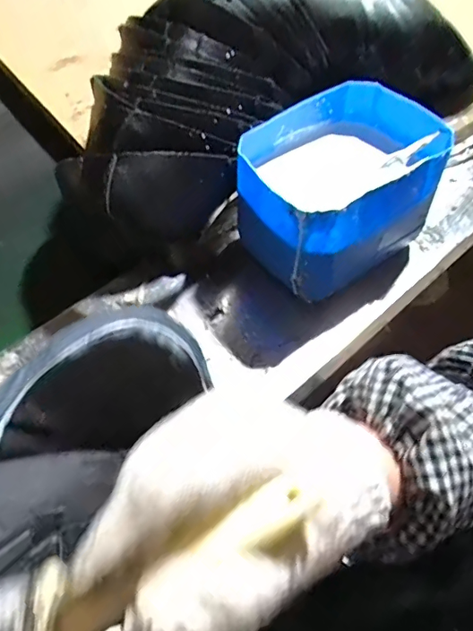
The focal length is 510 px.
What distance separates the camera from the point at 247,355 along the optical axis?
1.582ft

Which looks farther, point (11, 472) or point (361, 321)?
point (361, 321)

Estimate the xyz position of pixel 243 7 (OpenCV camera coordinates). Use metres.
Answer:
(0.007, -0.308, 0.507)

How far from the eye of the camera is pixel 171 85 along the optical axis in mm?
474

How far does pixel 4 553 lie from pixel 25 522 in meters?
0.02

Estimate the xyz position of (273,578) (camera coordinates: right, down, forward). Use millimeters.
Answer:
(13, 89, 171)

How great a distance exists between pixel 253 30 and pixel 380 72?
177mm

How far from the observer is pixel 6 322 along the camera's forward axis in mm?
529

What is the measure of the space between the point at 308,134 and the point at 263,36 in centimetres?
10.7

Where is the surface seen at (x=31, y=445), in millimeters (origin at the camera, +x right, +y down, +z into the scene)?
(-116, 73, 286)

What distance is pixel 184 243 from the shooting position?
521 millimetres

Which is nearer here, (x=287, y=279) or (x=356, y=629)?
(x=356, y=629)

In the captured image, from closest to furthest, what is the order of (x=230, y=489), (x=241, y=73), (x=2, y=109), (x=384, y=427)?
(x=230, y=489)
(x=384, y=427)
(x=241, y=73)
(x=2, y=109)

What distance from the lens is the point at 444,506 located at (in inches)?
8.65

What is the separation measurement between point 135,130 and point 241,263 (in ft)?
0.55

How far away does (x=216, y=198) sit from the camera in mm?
507

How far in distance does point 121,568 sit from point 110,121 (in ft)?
1.38

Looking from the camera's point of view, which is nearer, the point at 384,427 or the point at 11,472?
the point at 384,427

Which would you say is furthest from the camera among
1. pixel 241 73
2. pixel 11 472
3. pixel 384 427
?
pixel 241 73

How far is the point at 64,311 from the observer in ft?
1.70

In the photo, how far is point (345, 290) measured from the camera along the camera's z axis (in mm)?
531

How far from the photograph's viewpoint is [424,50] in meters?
0.60

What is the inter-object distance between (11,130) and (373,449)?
25.97 inches
